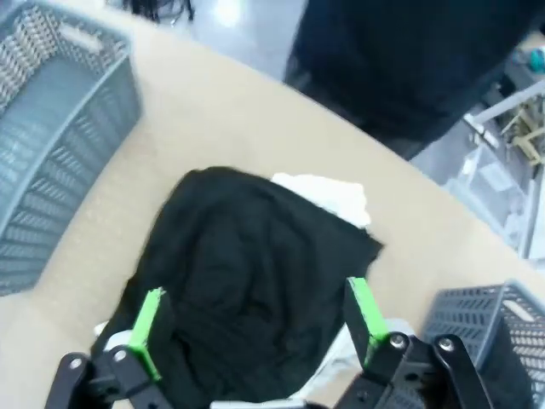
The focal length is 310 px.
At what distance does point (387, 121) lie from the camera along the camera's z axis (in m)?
0.509

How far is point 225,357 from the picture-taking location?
0.816 ft

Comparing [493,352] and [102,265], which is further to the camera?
[102,265]

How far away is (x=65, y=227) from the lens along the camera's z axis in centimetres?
30.4

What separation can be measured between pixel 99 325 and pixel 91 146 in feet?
0.626

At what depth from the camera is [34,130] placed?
31.1cm

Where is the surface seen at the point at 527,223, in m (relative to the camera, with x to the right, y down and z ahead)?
(1.722, 0.077, 1.575)

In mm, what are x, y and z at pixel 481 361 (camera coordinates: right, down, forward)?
(218, 155, 242)

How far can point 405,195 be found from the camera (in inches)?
15.55

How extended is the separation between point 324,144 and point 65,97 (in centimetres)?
35.3

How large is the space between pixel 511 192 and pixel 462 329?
180.9 centimetres

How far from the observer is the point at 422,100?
0.418m

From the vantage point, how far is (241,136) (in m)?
0.367

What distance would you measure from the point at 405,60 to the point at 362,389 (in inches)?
16.68

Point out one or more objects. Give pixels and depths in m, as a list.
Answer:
- black garment (248, 282): 0.269 m

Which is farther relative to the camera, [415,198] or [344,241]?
[415,198]

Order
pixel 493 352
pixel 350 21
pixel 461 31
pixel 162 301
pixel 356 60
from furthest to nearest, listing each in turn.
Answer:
1. pixel 356 60
2. pixel 350 21
3. pixel 461 31
4. pixel 493 352
5. pixel 162 301

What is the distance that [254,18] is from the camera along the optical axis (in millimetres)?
1465
